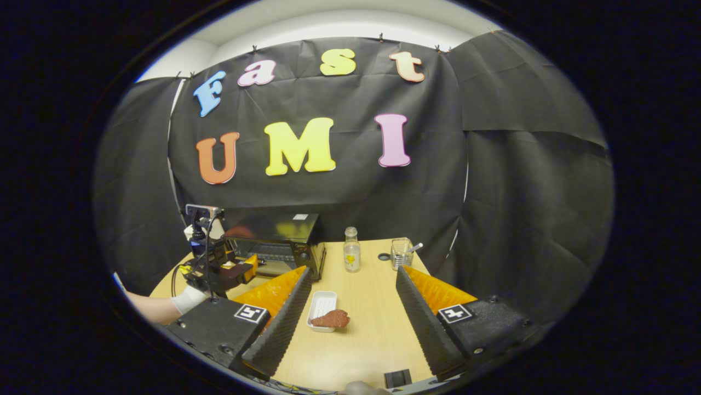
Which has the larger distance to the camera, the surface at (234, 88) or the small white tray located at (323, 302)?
The surface at (234, 88)

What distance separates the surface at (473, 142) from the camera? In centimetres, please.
71.7 centimetres

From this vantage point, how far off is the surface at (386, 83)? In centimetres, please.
71.7 centimetres

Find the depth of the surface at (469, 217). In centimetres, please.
81.8 centimetres

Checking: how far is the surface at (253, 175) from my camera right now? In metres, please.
0.782 metres

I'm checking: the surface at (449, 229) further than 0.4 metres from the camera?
Yep

